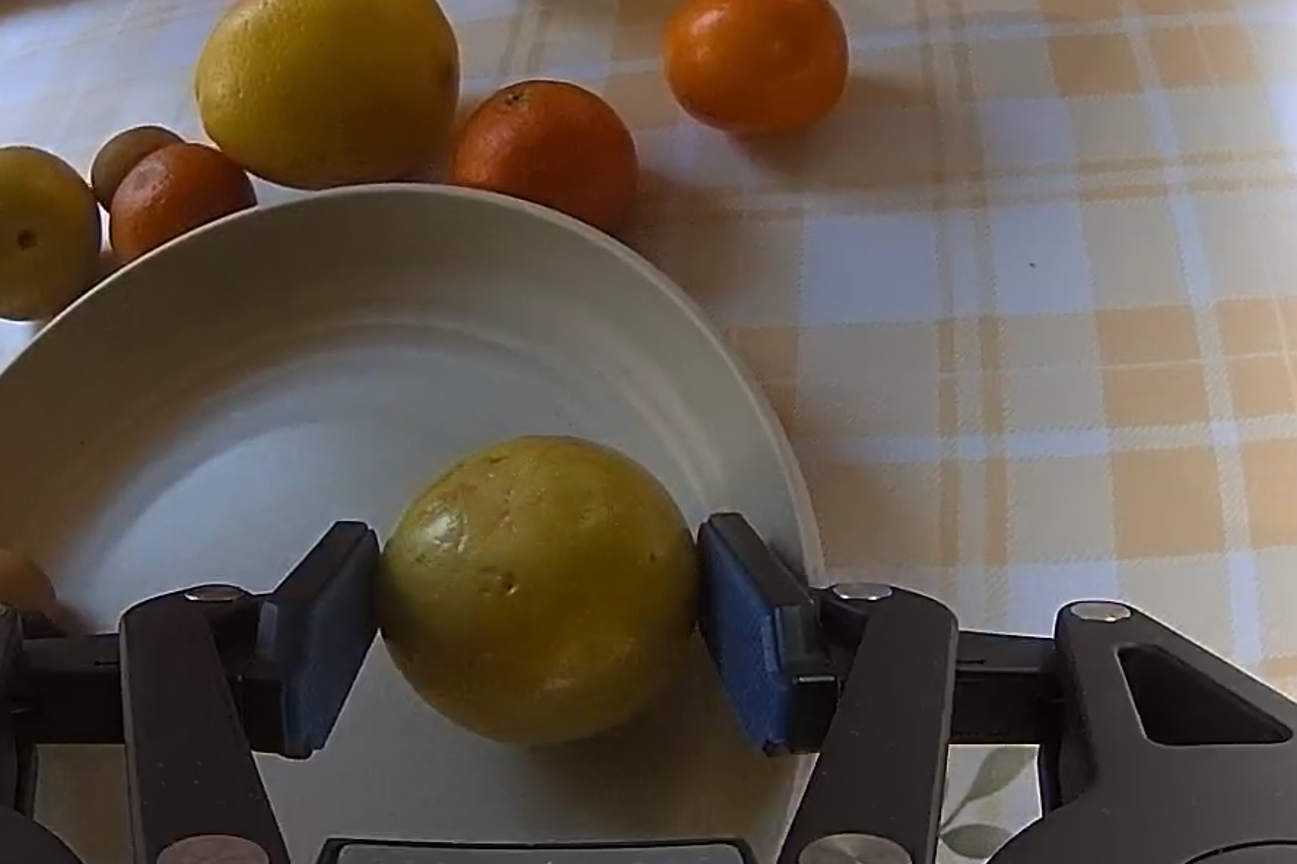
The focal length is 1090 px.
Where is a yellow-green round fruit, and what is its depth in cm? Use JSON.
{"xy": [540, 588], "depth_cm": 12.3}
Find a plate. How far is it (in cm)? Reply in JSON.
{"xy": [326, 377], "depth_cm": 22.3}
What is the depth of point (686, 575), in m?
0.13
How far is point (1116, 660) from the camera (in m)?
0.08
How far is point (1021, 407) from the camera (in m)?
0.18
